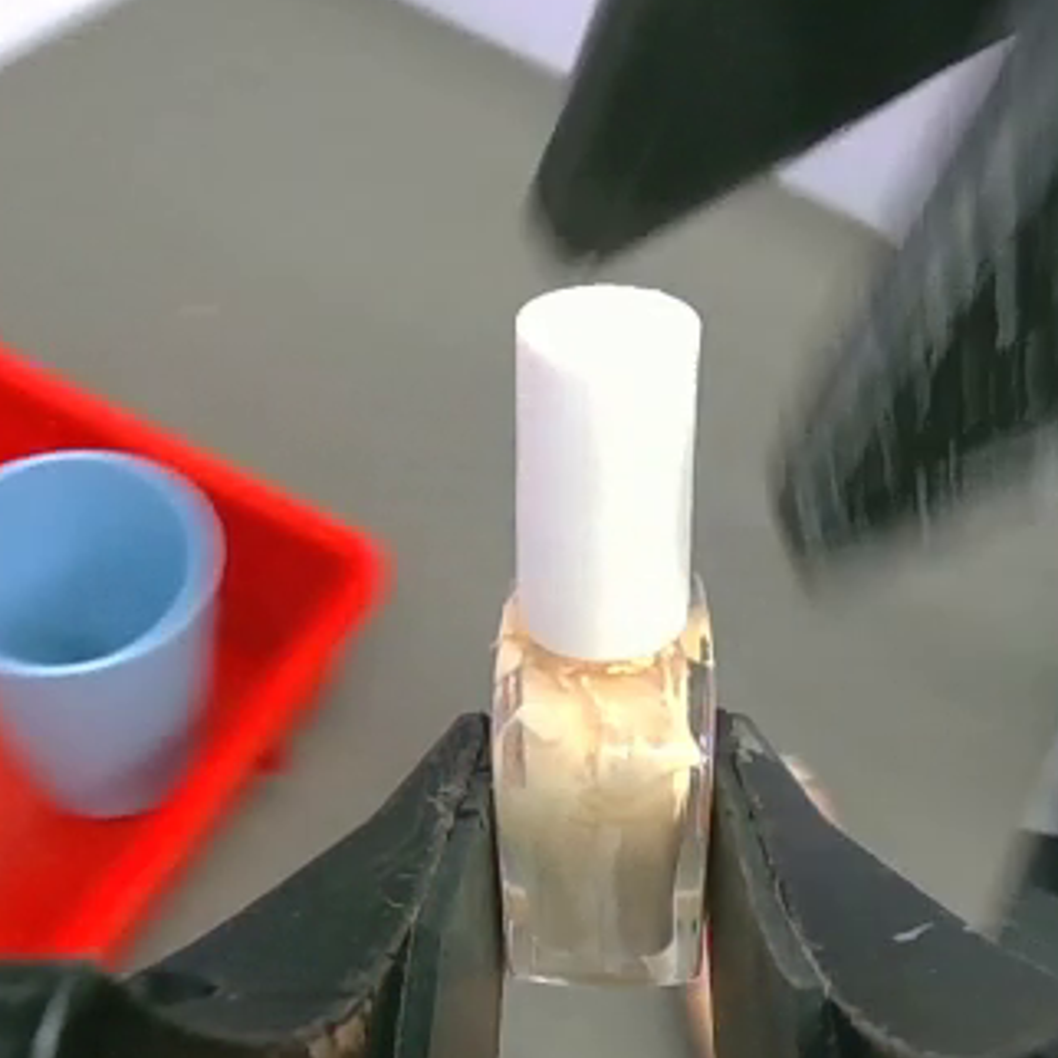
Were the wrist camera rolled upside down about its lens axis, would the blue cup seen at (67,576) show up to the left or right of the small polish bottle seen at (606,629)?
right
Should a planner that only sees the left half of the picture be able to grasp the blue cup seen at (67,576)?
yes
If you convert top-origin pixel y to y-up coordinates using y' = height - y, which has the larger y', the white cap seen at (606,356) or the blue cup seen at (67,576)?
the white cap
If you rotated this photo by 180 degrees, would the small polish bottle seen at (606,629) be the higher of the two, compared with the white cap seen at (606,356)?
yes
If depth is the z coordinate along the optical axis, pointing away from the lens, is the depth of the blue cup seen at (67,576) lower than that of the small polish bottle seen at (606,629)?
no
